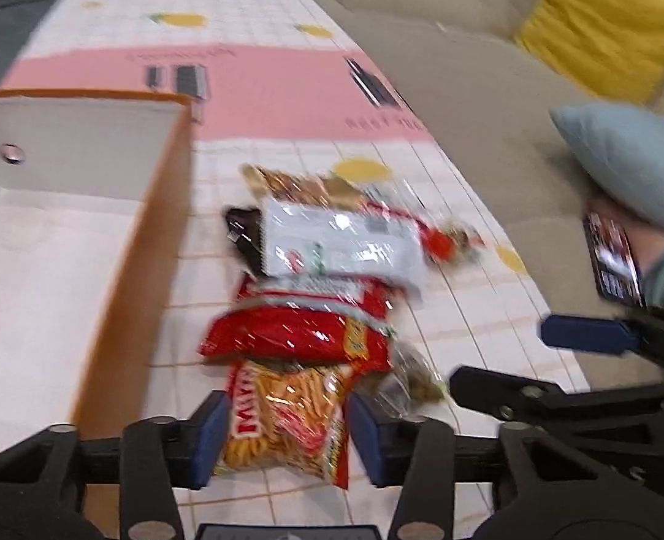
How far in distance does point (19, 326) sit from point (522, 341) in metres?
0.403

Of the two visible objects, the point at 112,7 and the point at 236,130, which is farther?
the point at 112,7

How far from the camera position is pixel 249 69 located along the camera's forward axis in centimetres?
58.4

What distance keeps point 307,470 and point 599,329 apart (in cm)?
17.8

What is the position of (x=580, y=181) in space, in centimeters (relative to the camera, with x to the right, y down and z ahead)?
(36.9, -13.3, 59.8)

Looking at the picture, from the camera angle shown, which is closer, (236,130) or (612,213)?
(236,130)

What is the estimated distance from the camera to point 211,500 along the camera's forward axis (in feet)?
0.784

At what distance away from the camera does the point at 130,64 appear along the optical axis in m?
0.548

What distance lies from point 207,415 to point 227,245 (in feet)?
0.878

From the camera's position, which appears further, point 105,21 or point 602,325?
point 105,21

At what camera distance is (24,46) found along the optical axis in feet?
4.467

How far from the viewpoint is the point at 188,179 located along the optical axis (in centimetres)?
33.1

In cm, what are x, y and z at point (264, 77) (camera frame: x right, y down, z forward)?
(-8.6, -26.0, 57.4)

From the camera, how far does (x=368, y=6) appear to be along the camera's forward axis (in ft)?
3.131

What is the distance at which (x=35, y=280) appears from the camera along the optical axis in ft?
0.976

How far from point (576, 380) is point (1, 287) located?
1.594 ft

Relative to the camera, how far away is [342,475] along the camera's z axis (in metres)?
0.242

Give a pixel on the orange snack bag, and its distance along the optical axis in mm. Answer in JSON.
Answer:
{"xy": [286, 421], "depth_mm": 254}
